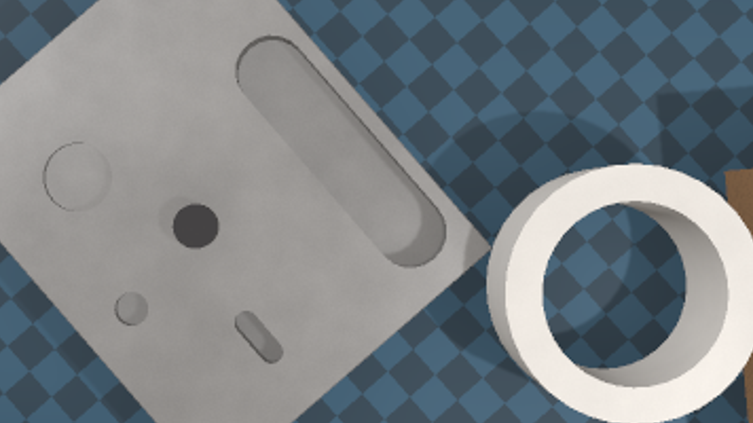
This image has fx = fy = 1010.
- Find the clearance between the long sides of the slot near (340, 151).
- 3.1 centimeters
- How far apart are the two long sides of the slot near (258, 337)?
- 1.0 centimeters
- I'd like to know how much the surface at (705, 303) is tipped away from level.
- 90°
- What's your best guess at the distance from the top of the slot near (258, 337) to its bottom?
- 0.9 centimeters
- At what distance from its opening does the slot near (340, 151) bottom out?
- 1.3 centimeters
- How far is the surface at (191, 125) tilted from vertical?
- 90°
